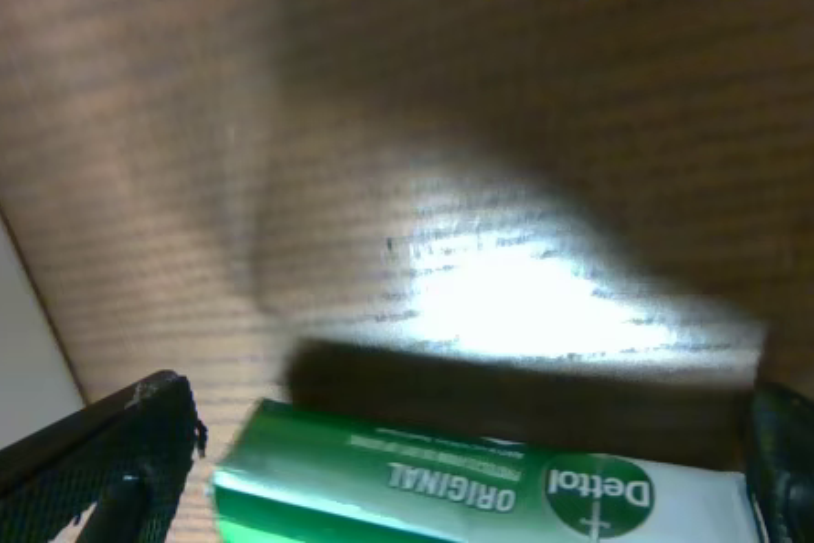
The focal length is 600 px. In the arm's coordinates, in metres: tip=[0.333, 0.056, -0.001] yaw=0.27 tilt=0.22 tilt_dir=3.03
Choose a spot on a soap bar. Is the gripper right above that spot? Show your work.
Soap bar: pixel (328, 478)
Spot straight below the gripper: (477, 381)
Error right in the image ~ -0.021 m
Error up in the image ~ -0.010 m
Image right, in the arm's axes = (cos(yaw), sin(yaw)) = (cos(0.27), sin(0.27)) = (0.964, 0.267)
Image up, in the arm's axes = (-sin(yaw), cos(yaw)) = (-0.267, 0.964)
Move = error right * image right + error up * image up = -0.021 * (0.964, 0.267) + (-0.010) * (-0.267, 0.964) = (-0.018, -0.015) m
Goal = tip + move = (0.333, 0.056) + (-0.018, -0.015) = (0.315, 0.041) m
Length of the move = sqrt((-0.018)**2 + (-0.015)**2) = 0.023 m
Lined up (within 0.02 m)? 0.023 >= 0.02, so no
